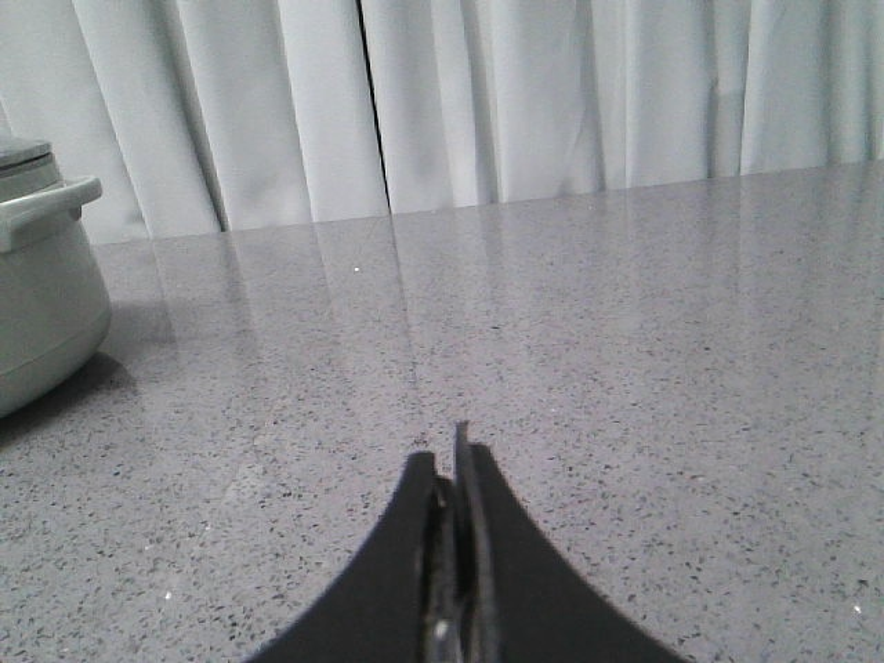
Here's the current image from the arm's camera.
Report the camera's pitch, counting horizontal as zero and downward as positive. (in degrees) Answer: 23
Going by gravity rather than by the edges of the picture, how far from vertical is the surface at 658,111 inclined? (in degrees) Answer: 5
